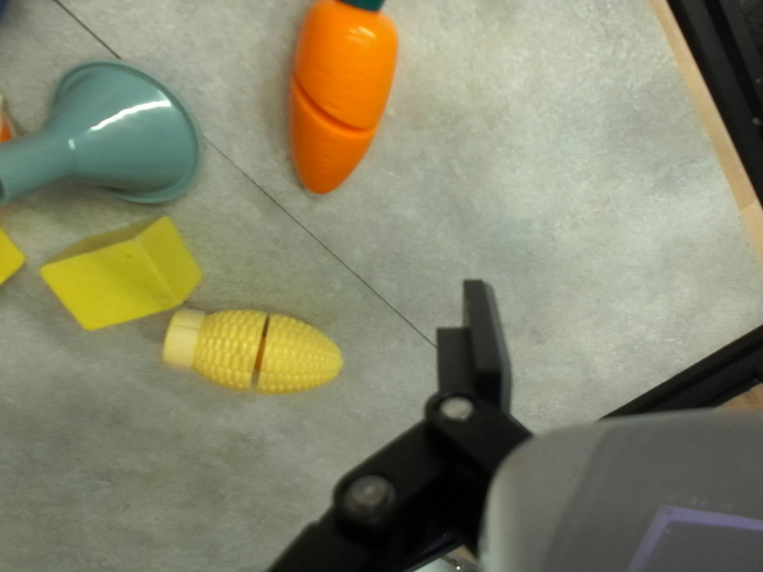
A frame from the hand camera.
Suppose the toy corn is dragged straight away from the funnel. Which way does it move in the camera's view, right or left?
Right.
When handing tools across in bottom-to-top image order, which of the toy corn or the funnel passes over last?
The funnel.
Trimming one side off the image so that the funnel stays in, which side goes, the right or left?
Right.
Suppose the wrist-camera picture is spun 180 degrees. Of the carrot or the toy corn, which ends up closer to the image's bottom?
The carrot.
